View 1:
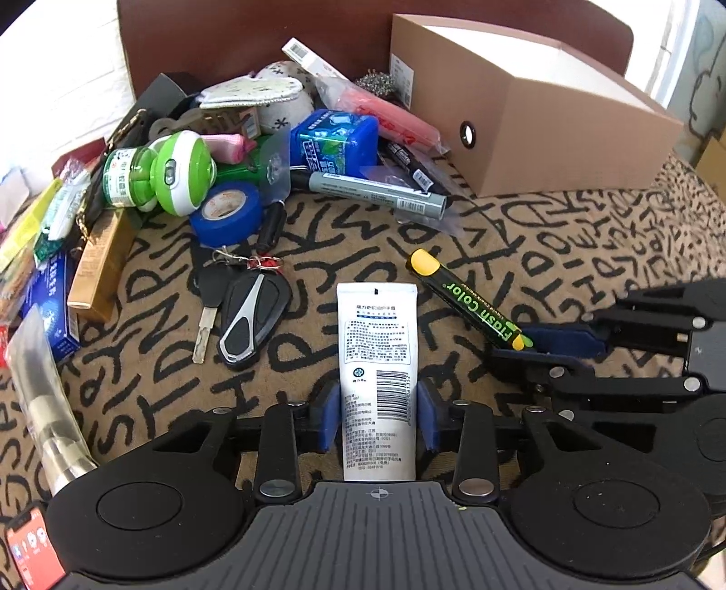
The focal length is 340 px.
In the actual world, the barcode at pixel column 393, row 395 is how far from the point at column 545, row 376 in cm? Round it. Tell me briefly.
Straight line: 7 centimeters.

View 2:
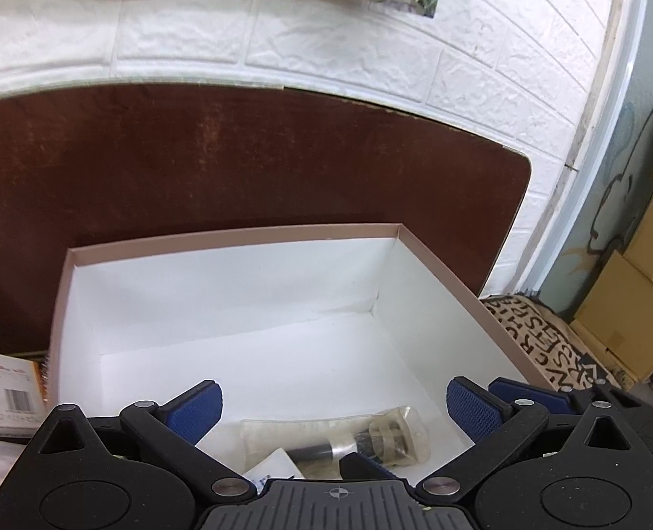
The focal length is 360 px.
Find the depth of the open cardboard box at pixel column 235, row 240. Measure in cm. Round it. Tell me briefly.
About 28 centimeters from the camera.

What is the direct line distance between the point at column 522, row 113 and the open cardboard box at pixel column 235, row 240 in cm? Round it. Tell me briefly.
My estimate is 43 centimeters.

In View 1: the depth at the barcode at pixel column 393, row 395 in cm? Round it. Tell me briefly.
The camera is 14 centimeters from the barcode at pixel column 393, row 395.

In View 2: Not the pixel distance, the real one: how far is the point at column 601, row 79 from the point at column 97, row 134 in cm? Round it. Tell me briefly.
Best guess: 75 centimeters.

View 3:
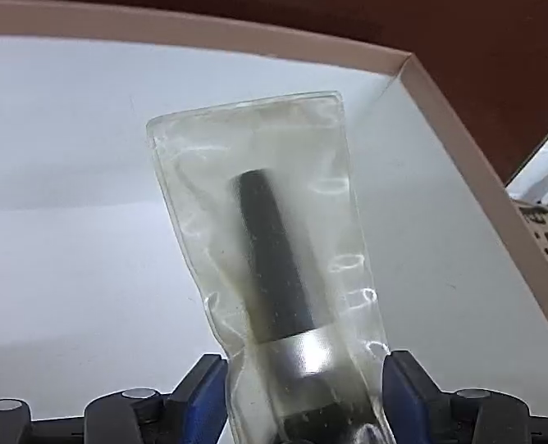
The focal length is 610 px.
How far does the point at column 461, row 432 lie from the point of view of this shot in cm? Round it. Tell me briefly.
It's roughly 10 centimeters from the lens.

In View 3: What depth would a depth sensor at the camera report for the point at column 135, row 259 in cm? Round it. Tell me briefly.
That's 30 centimeters.

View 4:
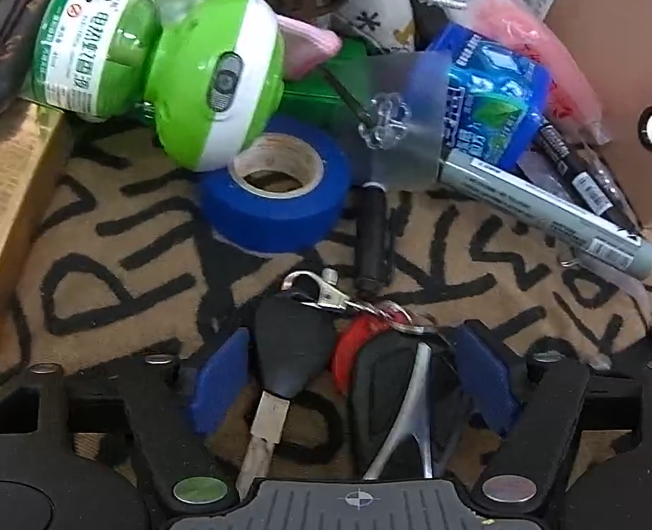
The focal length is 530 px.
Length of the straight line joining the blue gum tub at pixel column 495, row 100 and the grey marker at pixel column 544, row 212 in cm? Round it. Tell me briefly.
Approximately 5 centimeters.

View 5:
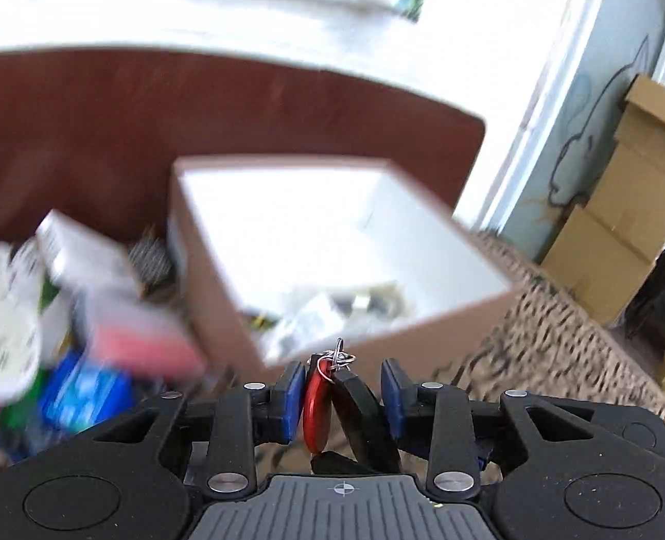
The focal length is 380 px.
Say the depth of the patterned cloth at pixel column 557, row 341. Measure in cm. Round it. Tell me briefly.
The camera is 53 centimeters from the patterned cloth at pixel column 557, row 341.

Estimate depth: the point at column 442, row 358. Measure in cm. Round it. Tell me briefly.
It's 39 centimeters away.

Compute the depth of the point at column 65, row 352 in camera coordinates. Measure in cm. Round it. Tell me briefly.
26 centimeters.

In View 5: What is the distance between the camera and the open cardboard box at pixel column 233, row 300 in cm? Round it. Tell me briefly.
24 centimeters from the camera.

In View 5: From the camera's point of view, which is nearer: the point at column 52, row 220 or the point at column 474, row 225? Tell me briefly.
Going with the point at column 52, row 220.

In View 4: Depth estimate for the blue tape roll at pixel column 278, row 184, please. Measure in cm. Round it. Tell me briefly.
Its depth is about 20 centimeters.

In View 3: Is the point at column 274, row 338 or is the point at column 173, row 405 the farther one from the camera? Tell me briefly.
The point at column 274, row 338 sits farther back.

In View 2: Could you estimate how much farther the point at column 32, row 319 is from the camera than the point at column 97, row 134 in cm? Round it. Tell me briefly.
Roughly 4 centimeters.

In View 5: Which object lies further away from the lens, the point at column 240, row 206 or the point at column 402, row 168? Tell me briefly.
That would be the point at column 402, row 168.

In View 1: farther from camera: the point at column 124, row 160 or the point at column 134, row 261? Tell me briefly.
The point at column 134, row 261 is further.

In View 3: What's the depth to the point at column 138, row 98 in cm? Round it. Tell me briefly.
25 centimeters or so.

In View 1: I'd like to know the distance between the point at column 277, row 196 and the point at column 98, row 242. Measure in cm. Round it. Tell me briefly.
Just about 14 centimeters.

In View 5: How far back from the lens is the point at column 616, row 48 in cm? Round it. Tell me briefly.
Around 77 centimeters.

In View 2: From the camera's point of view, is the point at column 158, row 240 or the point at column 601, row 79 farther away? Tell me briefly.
The farther one is the point at column 601, row 79.

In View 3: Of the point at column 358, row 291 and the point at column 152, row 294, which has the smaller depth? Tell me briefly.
Looks like the point at column 358, row 291.

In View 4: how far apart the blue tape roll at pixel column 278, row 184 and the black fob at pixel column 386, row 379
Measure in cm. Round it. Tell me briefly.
It comes to 10 centimeters.

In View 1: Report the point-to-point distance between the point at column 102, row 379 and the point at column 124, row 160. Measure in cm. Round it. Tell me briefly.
I'd say 15 centimeters.

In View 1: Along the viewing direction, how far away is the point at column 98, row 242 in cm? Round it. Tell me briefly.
About 18 centimeters from the camera.

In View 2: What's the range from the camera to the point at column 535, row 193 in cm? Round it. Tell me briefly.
Somewhere near 55 centimeters.

